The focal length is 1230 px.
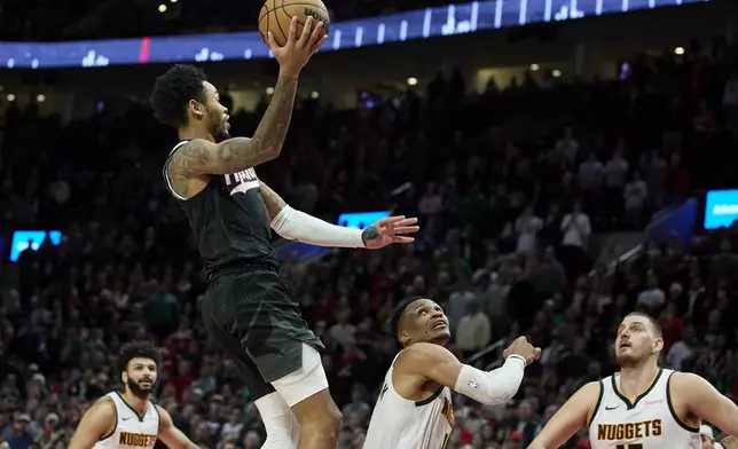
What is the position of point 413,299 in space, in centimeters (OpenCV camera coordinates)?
(21, 36, 591)

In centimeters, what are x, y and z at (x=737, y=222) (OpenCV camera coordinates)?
(387, -2, 1291)

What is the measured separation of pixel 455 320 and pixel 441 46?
9.63 meters

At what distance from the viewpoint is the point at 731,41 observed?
58.1ft

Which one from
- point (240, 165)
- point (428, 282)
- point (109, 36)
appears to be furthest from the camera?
point (109, 36)

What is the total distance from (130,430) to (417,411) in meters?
2.84

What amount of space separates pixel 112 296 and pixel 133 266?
1.26 m

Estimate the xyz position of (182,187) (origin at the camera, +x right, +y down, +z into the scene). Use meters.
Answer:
(-0.74, -0.15, 4.86)

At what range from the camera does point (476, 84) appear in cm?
2169

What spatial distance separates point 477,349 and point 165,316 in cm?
479

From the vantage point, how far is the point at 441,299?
13.7 meters

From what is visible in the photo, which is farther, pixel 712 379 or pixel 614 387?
pixel 712 379

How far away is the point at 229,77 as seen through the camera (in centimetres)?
2472

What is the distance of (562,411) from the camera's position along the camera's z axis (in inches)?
233

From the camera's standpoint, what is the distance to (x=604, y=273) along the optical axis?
13.0 m

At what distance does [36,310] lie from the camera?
56.0 ft

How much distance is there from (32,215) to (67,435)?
28.8 feet

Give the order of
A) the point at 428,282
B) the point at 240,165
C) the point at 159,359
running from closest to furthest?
1. the point at 240,165
2. the point at 159,359
3. the point at 428,282

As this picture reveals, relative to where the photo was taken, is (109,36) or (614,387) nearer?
(614,387)

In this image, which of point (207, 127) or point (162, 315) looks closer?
point (207, 127)

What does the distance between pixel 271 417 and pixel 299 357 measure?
35 centimetres

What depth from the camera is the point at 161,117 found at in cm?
500

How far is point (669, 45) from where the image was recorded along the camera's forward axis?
19.4 m
